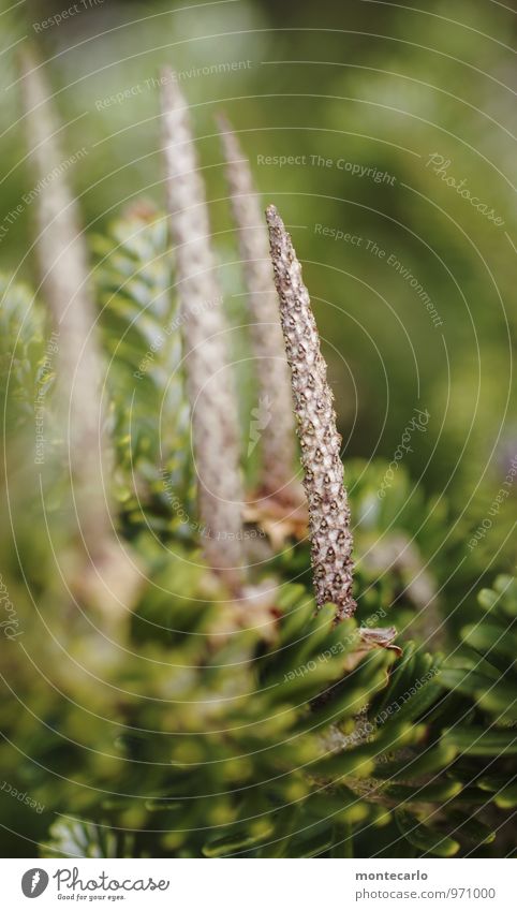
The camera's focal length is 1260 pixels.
> Next: overall length of the upright conifer cone at (77, 355).
2.4 inches
